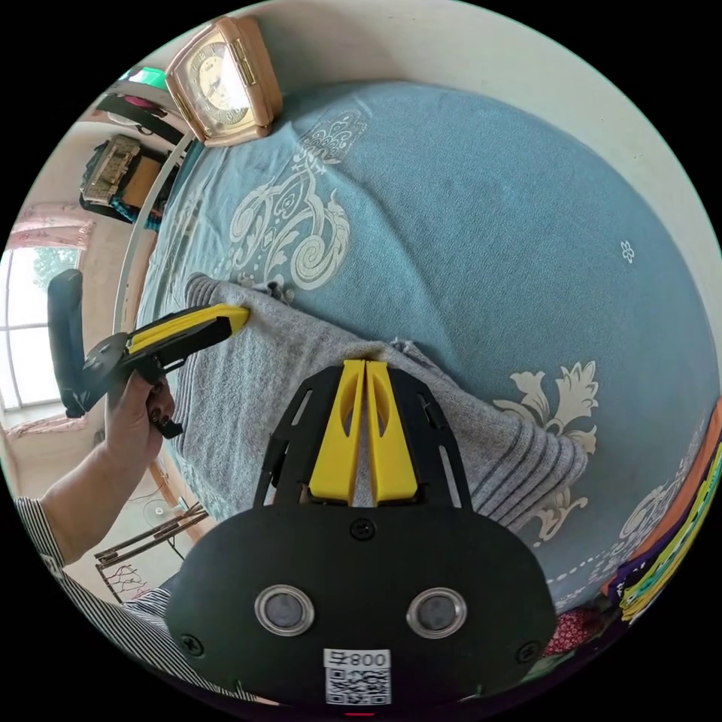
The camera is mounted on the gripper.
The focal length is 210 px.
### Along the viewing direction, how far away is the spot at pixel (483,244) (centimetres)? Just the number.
15.4

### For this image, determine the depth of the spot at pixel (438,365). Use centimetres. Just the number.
18.2

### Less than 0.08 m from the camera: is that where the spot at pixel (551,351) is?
no

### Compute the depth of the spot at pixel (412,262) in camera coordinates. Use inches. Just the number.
7.1

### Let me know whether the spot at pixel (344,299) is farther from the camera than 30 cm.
no

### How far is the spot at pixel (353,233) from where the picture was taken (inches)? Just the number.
7.8

